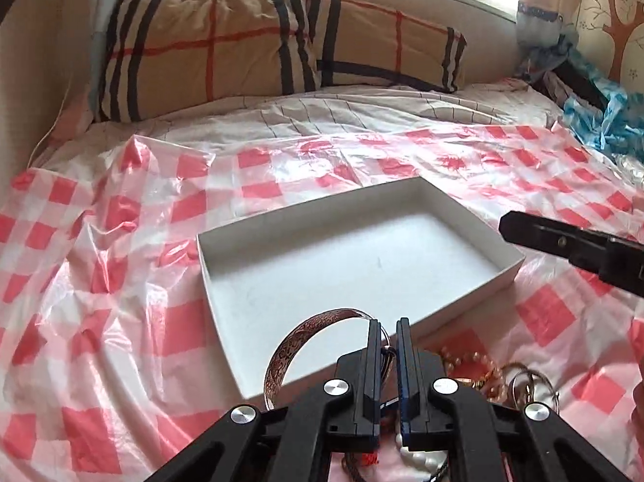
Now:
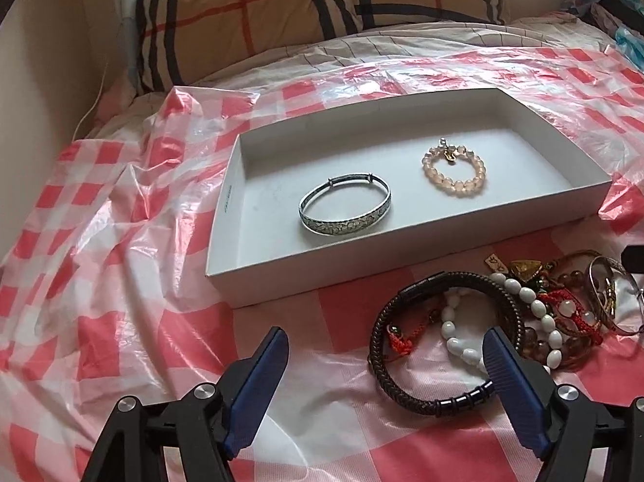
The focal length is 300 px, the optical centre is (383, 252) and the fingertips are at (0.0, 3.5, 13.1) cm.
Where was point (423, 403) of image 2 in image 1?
out of view
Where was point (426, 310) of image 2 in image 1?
[384, 423]
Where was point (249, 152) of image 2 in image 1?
[210, 251]
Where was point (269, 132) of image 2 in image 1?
[228, 231]
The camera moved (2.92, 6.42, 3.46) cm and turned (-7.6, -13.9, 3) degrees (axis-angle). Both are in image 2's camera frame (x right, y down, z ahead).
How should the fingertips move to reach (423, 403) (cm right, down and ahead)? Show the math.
Match in image 1: out of view, so can't triangulate
Depth by eye ~ 12.2 cm
Right of the camera ~ 1.8 cm
Down from the camera ~ 6.8 cm
Offset = (right, down, depth) - fingertips = (1.8, 6.8, 12.2) - (0.0, 3.5, 13.1) = (1.8, 3.3, -0.9) cm
Is that point where the fingertips would close? no
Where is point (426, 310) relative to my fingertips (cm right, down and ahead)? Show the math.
Match in image 1: (384, 423)
Lens distortion: too large to triangulate
Depth by eye ~ 16.4 cm
Right of the camera = (x - centre x) * depth / focal length = (426 - 383) * 16.4 / 300 = 2.4 cm
Down from the camera = (y - centre y) * depth / focal length = (310 - 252) * 16.4 / 300 = 3.2 cm
Offset = (right, down, depth) - fingertips = (2.4, 3.2, 16.4) - (0.0, 3.5, 13.1) = (2.4, -0.3, 3.3) cm
Is that point where the fingertips would close? no
